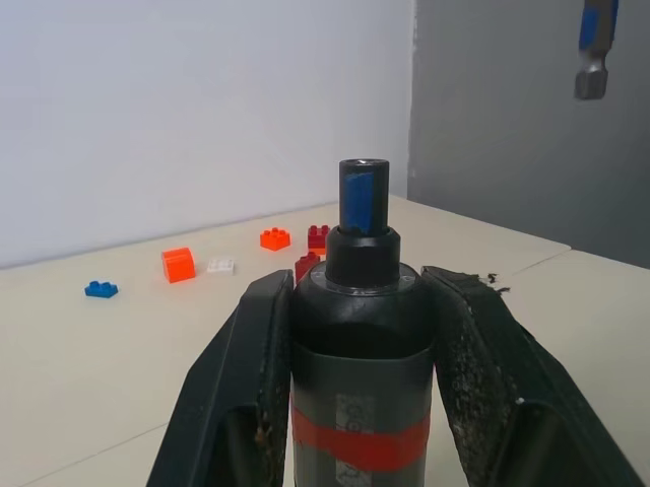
Is the surface at x=379, y=392 less than 150 mm out from the lens? True or false?
Answer:
true
What margin of depth does the surface at x=115, y=298 have over the open socket at pixel x=365, y=194 (mm)? Reply in plain English.
Answer:
The depth offset of the surface at x=115, y=298 relative to the open socket at pixel x=365, y=194 is 360 mm.
how far the open socket at pixel x=365, y=194 from the surface at x=267, y=192
Answer in mm. Reply in plain English.
Answer:
The vector from the open socket at pixel x=365, y=194 to the surface at x=267, y=192 has a length of 657 mm.
